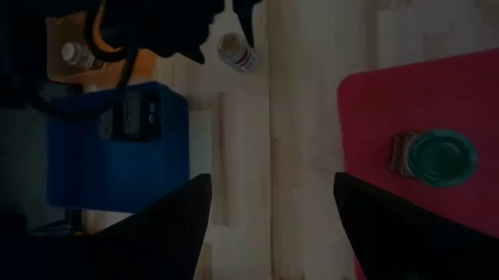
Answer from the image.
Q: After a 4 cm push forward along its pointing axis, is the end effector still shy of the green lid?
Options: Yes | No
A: Yes
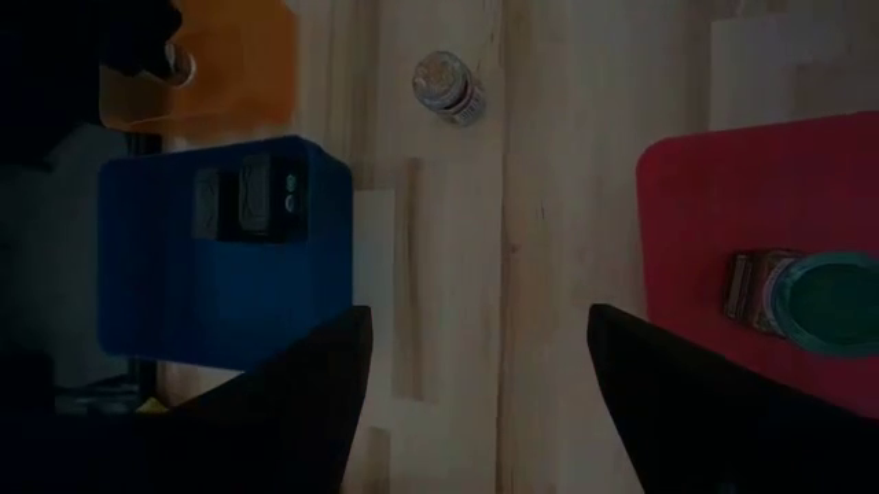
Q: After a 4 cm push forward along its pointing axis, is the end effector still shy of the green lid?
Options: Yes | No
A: Yes
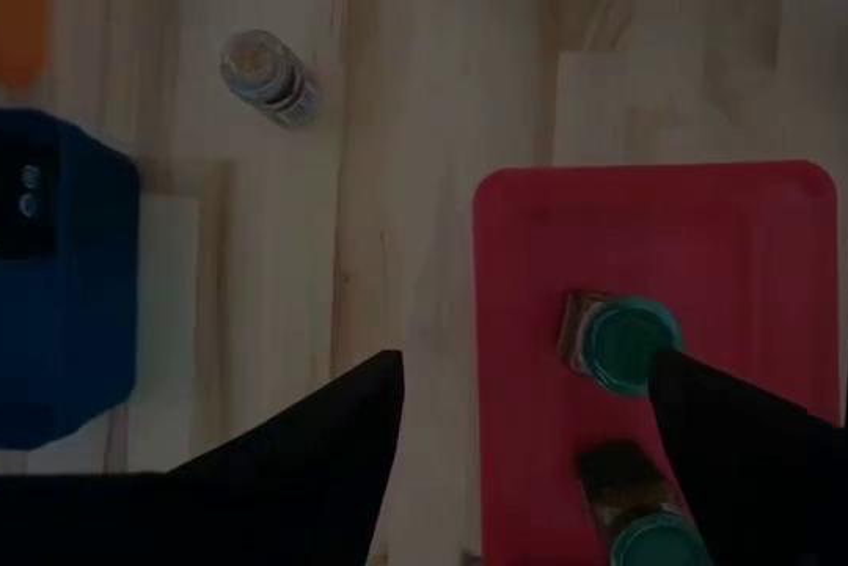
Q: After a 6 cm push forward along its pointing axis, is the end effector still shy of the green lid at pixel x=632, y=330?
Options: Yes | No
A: Yes
